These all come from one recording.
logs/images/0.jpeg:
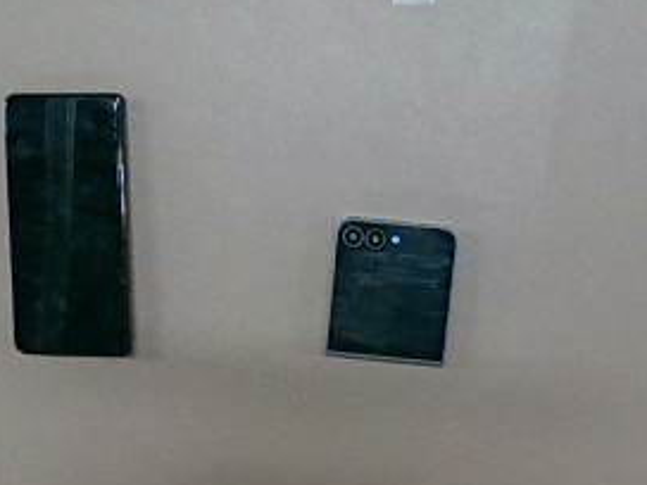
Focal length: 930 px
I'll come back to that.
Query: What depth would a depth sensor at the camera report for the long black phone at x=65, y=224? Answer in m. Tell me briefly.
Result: 0.558m from the camera.
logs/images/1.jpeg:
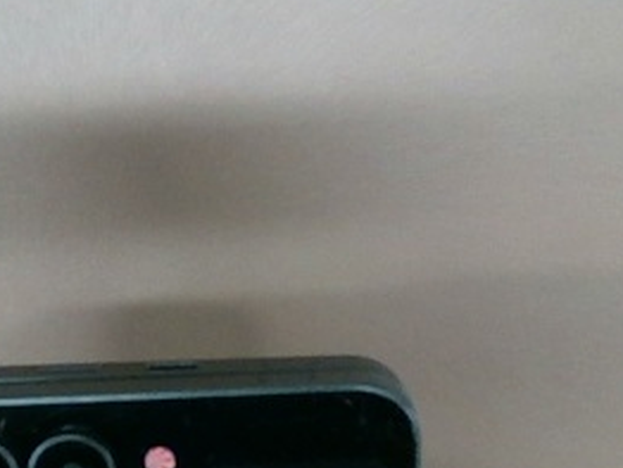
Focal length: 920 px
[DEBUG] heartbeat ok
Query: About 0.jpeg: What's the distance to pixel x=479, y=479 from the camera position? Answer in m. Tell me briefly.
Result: Looks like 0.563m.
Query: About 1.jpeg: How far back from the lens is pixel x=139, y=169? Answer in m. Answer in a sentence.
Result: Its depth is about 0.202m.
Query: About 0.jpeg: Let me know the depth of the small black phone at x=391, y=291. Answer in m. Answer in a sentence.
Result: It's 0.555m away.
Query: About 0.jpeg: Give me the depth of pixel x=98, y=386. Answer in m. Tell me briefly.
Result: Roughly 0.571m.
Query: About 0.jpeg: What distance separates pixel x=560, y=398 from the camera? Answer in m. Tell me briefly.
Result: About 0.556m from the camera.
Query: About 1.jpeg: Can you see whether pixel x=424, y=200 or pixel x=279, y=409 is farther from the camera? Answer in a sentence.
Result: Pixel x=424, y=200 sits farther back.
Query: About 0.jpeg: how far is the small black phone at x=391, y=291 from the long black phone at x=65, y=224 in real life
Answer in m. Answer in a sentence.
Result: I'd say 0.199m.
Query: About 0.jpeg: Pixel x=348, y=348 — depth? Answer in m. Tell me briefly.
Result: 0.559m or so.
